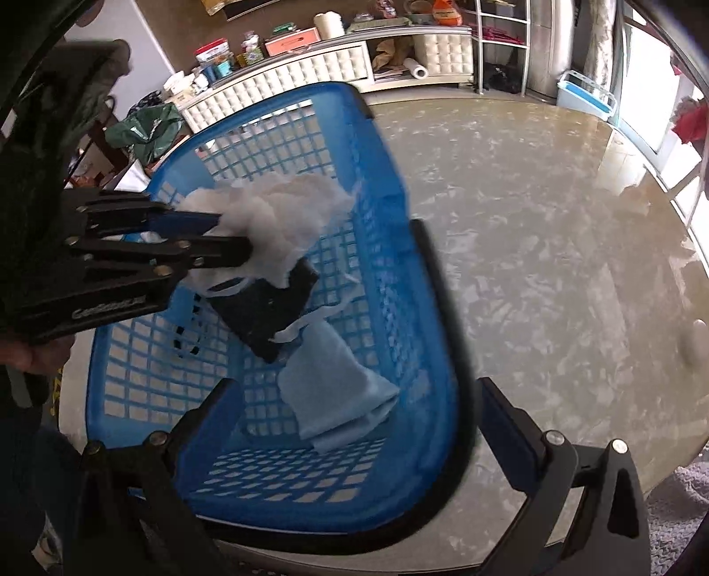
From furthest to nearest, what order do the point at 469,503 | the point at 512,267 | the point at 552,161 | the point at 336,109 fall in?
the point at 552,161
the point at 512,267
the point at 336,109
the point at 469,503

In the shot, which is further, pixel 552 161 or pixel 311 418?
pixel 552 161

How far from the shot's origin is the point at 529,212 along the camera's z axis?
0.229 metres

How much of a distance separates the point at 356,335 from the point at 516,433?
0.505ft

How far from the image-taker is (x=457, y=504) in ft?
0.471

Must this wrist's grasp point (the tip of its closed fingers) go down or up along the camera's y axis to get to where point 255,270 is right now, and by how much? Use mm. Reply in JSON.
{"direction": "up", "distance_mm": 56}

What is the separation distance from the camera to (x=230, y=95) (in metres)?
1.101

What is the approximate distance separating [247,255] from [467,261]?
0.176 metres

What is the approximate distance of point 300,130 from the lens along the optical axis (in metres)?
0.197

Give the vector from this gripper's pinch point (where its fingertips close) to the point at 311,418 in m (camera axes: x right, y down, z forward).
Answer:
(-0.031, 0.041, 0.038)

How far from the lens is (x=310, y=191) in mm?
148

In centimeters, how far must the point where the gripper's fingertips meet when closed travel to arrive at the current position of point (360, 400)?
4.2

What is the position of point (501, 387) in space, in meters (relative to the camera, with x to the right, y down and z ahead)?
(0.107, 0.063, 0.173)

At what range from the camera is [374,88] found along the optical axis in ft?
3.878

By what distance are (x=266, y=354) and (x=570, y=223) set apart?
1.082 feet

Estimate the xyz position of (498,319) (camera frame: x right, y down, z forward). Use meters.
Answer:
(0.113, 0.014, 0.195)

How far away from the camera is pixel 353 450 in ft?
0.486

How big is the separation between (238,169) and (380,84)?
1.463m

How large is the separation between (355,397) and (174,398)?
0.126m

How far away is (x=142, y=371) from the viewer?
12.4 centimetres

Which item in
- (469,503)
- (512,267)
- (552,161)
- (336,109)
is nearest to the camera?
(469,503)

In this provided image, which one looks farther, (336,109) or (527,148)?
(527,148)

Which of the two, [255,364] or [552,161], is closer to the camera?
[255,364]

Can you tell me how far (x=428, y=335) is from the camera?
2.83 inches

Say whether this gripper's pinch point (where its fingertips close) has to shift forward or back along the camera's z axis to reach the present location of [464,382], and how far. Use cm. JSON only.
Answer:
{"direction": "back", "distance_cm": 6.3}

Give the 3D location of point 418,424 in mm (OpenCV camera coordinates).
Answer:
(16, 32, 64)

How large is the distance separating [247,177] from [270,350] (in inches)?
6.29
